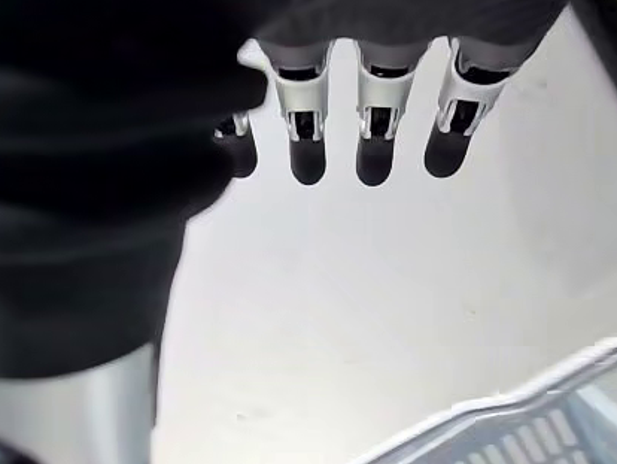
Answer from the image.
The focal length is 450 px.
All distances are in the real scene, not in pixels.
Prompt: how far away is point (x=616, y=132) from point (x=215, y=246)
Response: about 57.8cm

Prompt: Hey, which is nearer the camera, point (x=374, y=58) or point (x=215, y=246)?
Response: point (x=374, y=58)

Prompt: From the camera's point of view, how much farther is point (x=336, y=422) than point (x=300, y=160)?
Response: about 48.9cm

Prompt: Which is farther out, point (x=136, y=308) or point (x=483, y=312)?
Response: point (x=483, y=312)

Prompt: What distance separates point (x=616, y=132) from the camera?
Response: about 62.5cm

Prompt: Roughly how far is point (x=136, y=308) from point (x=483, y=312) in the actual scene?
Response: about 66.9cm

